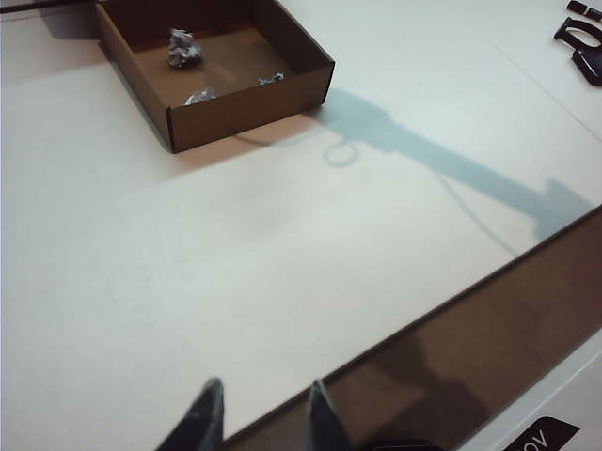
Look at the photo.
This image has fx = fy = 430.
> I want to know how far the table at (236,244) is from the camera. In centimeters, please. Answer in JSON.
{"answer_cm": 42.0}
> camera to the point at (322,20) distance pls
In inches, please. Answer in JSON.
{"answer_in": 25.5}
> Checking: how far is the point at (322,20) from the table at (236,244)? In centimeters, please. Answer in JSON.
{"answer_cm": 41.2}
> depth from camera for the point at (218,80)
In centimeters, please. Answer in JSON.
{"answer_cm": 53.6}
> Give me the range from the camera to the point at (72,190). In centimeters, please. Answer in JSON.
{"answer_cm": 41.8}
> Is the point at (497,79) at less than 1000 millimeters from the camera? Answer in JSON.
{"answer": true}
